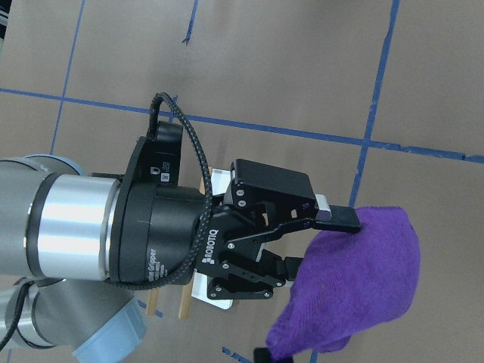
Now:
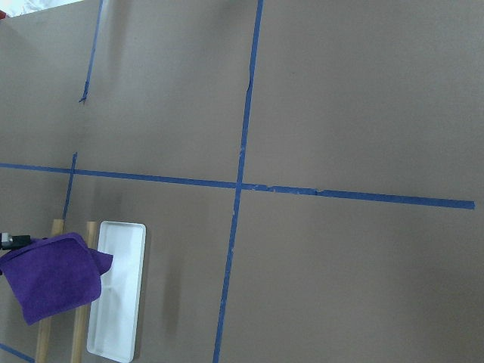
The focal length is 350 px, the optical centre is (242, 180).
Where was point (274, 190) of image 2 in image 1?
[410, 151]
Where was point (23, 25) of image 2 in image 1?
out of view
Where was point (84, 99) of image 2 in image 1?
[187, 39]
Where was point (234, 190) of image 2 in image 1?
[359, 147]
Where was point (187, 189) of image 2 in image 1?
[302, 142]
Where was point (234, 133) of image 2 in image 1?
[365, 85]
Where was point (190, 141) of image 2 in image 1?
[309, 91]
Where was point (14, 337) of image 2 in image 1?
hidden
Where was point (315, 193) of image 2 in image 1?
[462, 157]
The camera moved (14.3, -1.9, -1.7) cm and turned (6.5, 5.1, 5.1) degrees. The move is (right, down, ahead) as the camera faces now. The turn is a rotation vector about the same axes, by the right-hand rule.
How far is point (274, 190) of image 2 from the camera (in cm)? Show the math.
Match in image 1: (410, 151)
Lens distortion: small
Corrected for the turn = (410, 151) rotated by (-6.5, -5.1, -5.1) degrees = (371, 178)
Shift in x = 371 − 274 = 97 px
Pixels from centre = 371 − 242 = 129 px
Depth = (focal length × move right − pixels from centre × move ahead) ÷ shift = (350 × 14.3 − 129 × (-1.7)) ÷ 97 = (5005 − (-219.3)) ÷ 97 = 5224.3 ÷ 97 = 53.9 cm
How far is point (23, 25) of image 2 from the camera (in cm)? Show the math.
Match in image 1: out of view, so can't triangulate
Estimated depth ≈ 91.5 cm
